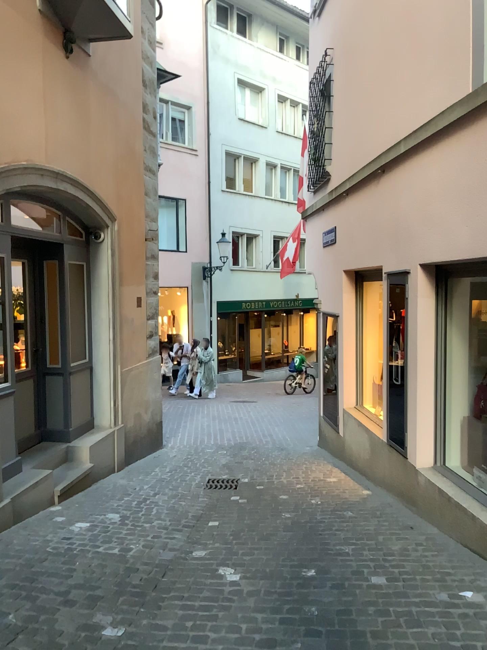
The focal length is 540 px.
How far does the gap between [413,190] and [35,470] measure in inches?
162

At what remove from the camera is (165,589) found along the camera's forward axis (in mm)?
3174

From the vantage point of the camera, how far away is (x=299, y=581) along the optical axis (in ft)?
10.7

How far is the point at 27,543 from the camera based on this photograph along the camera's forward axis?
383 cm

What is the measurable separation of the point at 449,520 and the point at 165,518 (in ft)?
7.37

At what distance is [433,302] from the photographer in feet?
15.1

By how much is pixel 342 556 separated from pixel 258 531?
0.79 meters

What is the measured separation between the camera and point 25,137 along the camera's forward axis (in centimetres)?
436

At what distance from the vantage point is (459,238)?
3.79 metres

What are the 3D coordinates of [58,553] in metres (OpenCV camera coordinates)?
(-1.26, 1.61, 3.67)

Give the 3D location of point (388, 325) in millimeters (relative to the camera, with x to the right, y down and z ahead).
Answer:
(1347, 66, 4980)

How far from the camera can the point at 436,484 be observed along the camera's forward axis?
422 cm

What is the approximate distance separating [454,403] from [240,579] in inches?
93.7

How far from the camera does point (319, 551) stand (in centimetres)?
374

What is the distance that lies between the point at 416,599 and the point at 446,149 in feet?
9.90

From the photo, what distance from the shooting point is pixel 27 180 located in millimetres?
4352

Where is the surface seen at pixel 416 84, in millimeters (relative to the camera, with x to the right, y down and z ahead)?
(1441, -1942, 4469)
